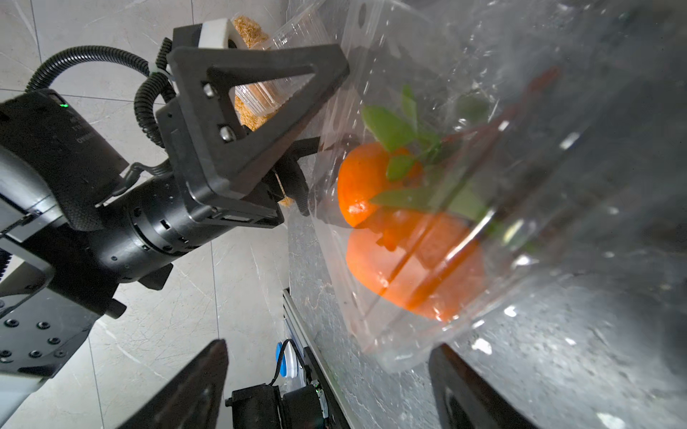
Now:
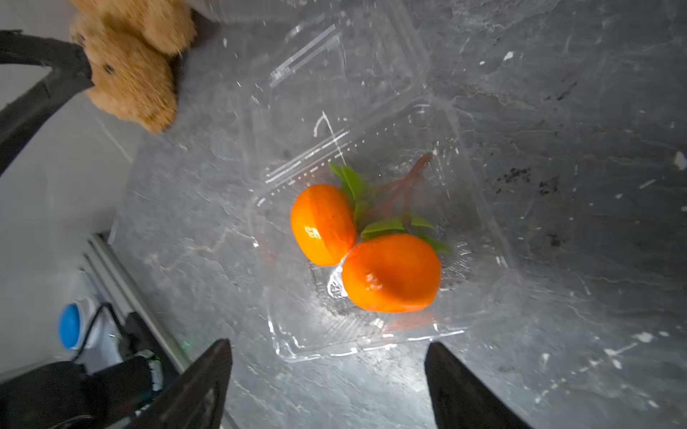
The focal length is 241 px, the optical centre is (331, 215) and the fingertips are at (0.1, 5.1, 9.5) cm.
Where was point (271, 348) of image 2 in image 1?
[388, 380]
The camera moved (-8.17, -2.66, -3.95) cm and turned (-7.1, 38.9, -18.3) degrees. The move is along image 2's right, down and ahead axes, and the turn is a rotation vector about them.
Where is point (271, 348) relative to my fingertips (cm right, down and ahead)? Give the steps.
Match in image 1: (388, 380)
Lens distortion: small
With the camera's turn undone = (388, 380) rotated by (7.1, -38.9, 18.3) degrees = (163, 342)
Shift in x = 163 - 271 = -108 px
Pixels from centre = 163 - 331 = -168 px
Depth = (focal length · move right - pixels from centre · move ahead) / shift = (241 · (-8.17) - (-168) · (-3.95)) / (-108) = (-1968.97 - 663.6) / (-108) = -2632.57 / (-108) = 24.4 cm
Right of the camera ≈ -6.0 cm
Down from the camera ≈ 12.6 cm
From the fingertips = (right, down, depth) - fingertips = (-6.0, 12.6, 24.4) - (0.1, 5.1, 9.5) = (-6.1, 7.5, 14.9) cm
Between the fingers? no
